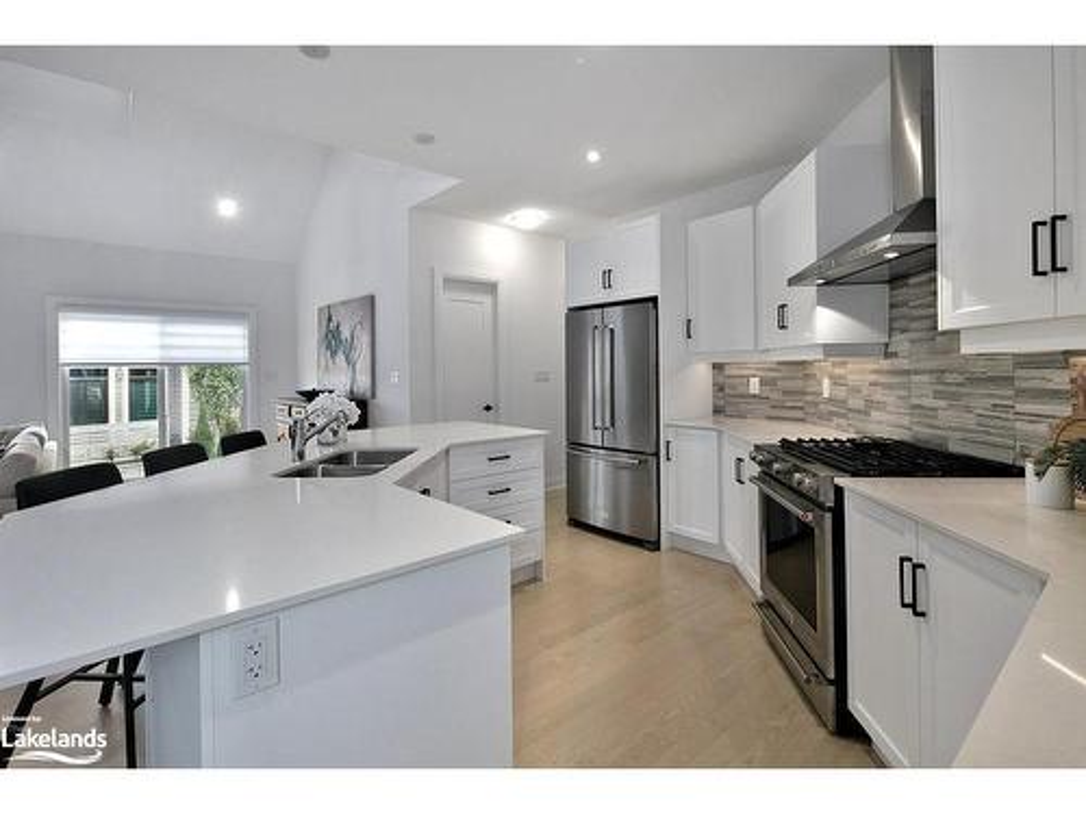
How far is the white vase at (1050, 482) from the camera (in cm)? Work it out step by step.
Opposite edges: (1024, 486), (1074, 486)
True size ≈ 12.2 cm
Size in the image = 1074 - 1024 = 50 px
Focal length ≈ 560 px
Distance = focal length · true size / size in the image = 560 · 12.2 / 50 = 136.6 cm
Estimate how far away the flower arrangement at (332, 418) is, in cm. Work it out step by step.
Opposite edges: (304, 415), (360, 415)
True size ≈ 27.0 cm
Size in the image = 360 - 304 = 56 px
Distance = focal length · true size / size in the image = 560 · 27.0 / 56 = 270.0 cm
